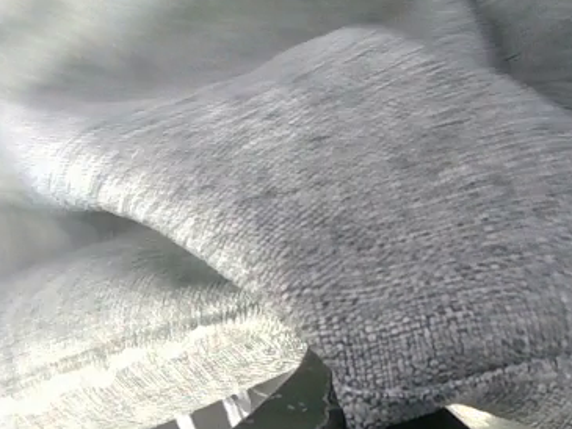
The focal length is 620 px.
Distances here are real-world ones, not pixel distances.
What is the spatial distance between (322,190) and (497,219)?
32mm

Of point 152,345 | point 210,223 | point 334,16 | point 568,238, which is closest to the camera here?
point 568,238

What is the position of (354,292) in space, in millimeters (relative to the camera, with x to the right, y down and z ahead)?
(11, 13, 98)

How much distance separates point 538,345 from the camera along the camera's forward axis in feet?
0.287

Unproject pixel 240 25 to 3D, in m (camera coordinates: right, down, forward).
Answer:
(-0.015, -0.063, 0.213)

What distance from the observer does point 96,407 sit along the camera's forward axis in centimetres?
17.0

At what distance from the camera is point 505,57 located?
0.564 ft

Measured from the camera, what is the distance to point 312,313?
0.320ft

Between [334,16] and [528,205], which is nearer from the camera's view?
[528,205]

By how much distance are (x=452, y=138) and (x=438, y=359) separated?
46 millimetres

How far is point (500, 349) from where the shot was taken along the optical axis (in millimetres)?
88

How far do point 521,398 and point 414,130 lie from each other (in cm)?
5.5

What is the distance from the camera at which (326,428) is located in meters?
0.081

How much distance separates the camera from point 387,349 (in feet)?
0.296

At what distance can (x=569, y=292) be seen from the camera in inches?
3.61

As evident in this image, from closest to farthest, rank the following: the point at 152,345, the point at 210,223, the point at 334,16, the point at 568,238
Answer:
the point at 568,238
the point at 210,223
the point at 152,345
the point at 334,16

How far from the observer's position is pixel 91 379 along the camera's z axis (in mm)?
166

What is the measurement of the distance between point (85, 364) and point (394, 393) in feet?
0.346

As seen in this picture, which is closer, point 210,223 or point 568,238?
point 568,238

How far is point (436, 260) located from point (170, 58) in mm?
156

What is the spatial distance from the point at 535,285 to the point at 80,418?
0.133 metres

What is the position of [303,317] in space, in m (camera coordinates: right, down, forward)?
(0.003, 0.016, 0.098)
